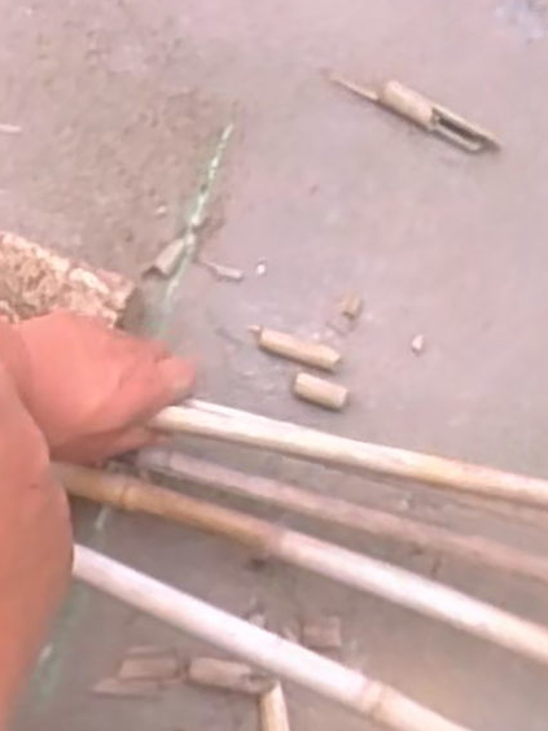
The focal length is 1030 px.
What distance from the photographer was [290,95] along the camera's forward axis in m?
0.819

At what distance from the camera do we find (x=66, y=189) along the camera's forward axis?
796 mm

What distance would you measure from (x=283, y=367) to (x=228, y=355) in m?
0.041

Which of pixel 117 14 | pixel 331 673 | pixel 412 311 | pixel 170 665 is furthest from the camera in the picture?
pixel 117 14

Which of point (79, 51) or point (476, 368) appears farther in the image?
point (79, 51)

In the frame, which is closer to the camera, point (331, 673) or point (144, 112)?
point (331, 673)

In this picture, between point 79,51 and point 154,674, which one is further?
point 79,51

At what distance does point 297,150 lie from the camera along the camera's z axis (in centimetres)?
79.5

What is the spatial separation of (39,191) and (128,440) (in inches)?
10.71

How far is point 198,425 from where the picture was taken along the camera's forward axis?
2.024 feet

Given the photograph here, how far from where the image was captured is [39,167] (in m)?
0.801

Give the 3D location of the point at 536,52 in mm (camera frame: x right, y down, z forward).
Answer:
(210, -250, 815)

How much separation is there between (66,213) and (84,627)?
1.012 feet

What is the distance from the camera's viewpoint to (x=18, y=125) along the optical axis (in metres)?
0.810

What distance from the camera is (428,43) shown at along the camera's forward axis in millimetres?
810

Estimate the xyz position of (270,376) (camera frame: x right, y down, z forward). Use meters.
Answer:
(-0.003, 0.007, 0.746)

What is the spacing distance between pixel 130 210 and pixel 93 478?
0.231 metres

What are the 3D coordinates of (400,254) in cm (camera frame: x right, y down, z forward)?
(9.5, -8.3, 77.2)

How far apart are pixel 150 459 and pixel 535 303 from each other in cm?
30.5

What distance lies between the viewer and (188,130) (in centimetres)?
81.2

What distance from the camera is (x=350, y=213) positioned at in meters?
0.779

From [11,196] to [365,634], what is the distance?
42.2 cm

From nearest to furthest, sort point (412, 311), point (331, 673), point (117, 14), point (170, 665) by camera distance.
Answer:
point (331, 673), point (170, 665), point (412, 311), point (117, 14)
